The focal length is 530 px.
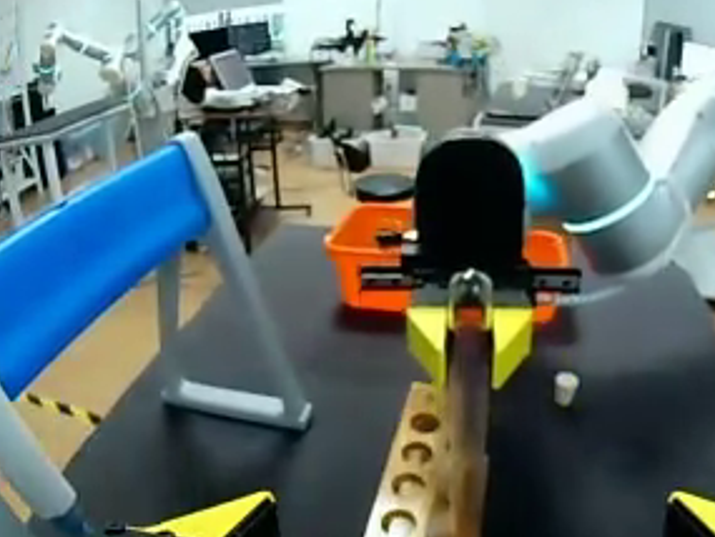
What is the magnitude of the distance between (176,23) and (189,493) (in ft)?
11.385

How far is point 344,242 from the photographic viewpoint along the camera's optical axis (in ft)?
2.323

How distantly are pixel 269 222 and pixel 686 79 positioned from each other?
4.077 meters

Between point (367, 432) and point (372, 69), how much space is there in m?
3.753

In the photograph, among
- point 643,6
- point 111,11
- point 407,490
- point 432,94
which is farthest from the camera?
point 111,11

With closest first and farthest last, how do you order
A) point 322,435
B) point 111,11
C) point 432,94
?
point 322,435, point 432,94, point 111,11

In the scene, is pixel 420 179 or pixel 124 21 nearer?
pixel 420 179

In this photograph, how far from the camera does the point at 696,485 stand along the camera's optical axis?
0.370 meters

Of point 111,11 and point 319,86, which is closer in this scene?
point 319,86

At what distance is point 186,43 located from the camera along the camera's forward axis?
3.093 meters

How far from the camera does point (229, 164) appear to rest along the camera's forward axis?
2.877 m

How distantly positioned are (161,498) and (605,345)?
1.668ft

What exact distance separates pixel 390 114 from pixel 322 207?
1.224 meters

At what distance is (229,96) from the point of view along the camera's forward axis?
7.540 ft

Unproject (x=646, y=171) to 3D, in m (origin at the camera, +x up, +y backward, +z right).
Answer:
(0.092, -0.424, 0.255)

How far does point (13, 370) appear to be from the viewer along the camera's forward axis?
230 millimetres

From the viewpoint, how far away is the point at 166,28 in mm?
3325

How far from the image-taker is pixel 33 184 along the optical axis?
4.276 meters

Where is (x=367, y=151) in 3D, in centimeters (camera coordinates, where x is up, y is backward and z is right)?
(47.9, -217.0, 3.2)

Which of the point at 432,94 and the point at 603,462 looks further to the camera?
the point at 432,94

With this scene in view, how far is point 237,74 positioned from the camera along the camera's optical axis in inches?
102.67

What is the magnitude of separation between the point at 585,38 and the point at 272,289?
494.3 cm

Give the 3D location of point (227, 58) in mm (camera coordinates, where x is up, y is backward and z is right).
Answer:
(1087, -2595, -719)
